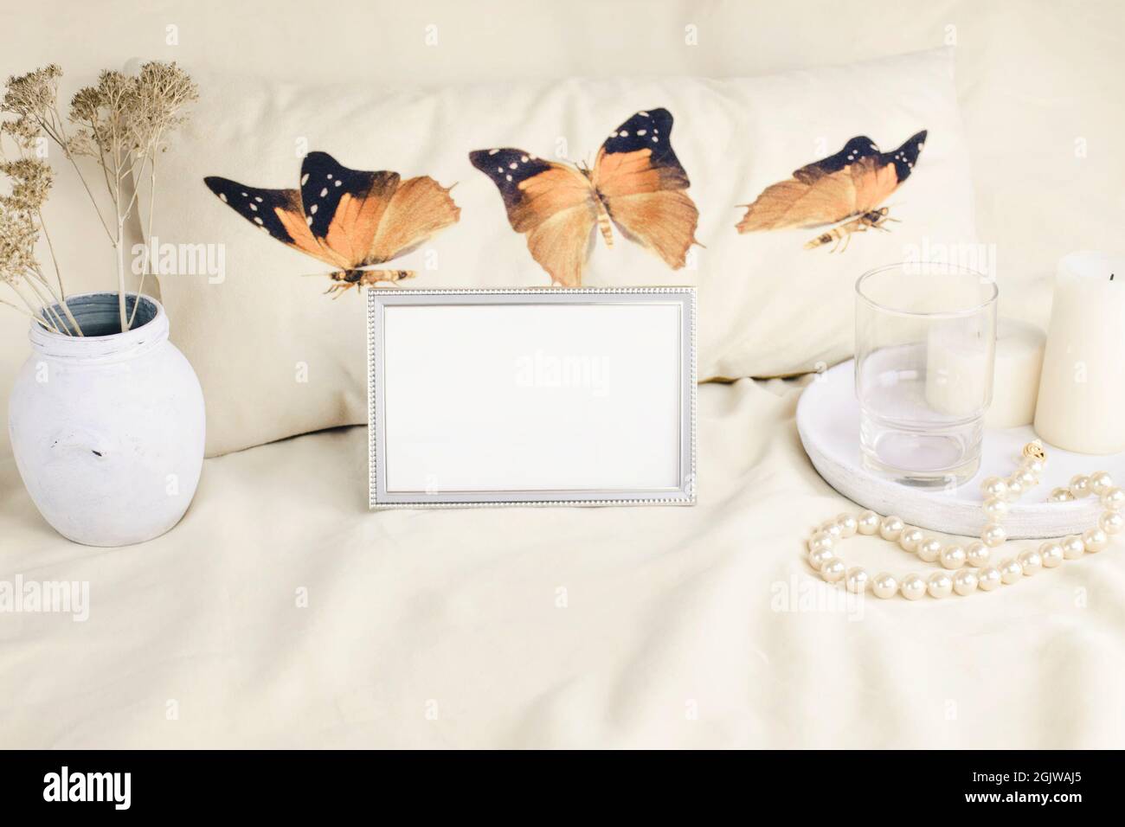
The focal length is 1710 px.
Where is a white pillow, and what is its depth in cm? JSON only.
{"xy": [473, 240], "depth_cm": 90.2}
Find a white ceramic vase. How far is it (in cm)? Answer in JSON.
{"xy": [107, 426], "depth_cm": 80.7}
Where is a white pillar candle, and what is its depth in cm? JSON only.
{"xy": [1015, 374], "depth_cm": 89.6}
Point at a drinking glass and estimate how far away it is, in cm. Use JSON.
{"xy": [922, 371], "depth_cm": 86.1}
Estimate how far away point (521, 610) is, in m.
0.792
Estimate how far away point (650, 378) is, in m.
0.860
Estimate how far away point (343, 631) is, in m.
0.780
